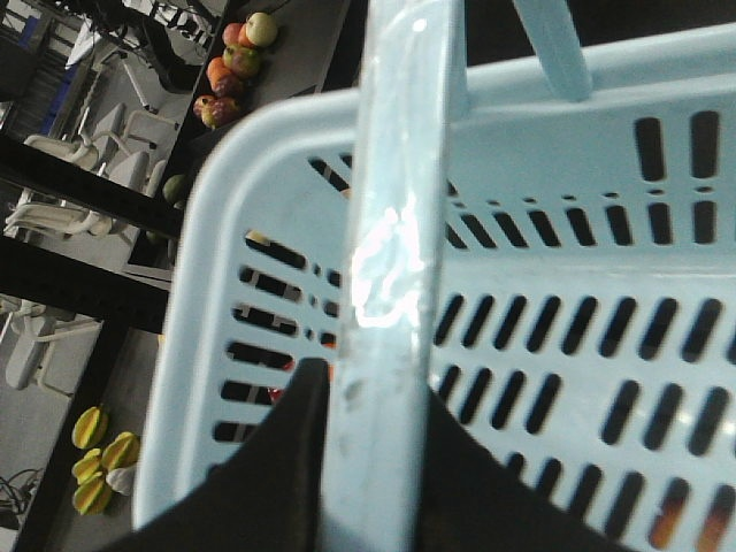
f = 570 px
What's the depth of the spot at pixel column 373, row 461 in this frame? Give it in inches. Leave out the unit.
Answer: 3.0
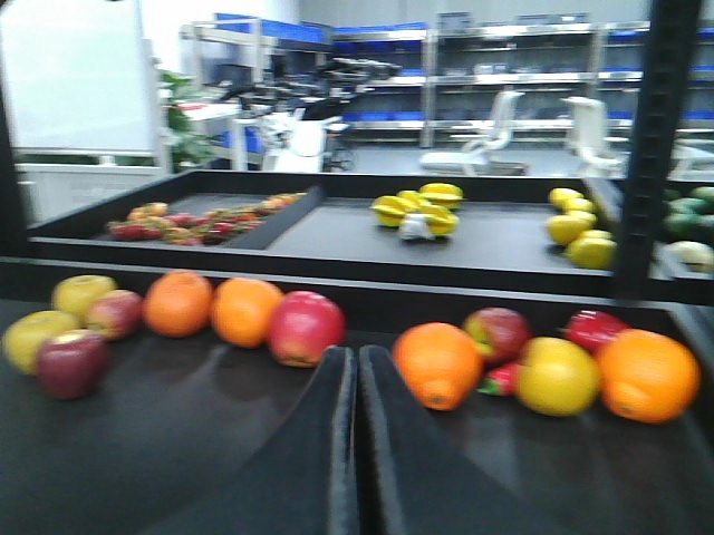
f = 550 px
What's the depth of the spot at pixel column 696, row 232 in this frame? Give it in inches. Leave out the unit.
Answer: 43.8
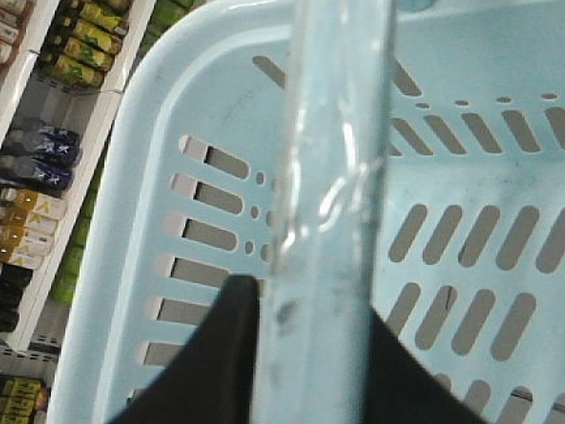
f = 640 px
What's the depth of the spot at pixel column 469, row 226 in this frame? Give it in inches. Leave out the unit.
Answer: 12.3
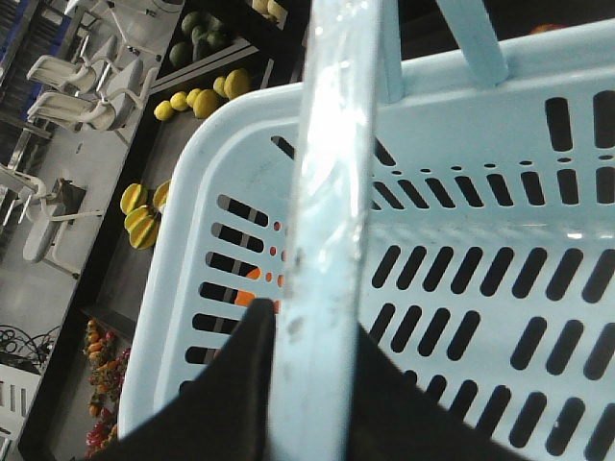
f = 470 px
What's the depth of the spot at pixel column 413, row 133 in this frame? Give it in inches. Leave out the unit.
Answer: 8.8
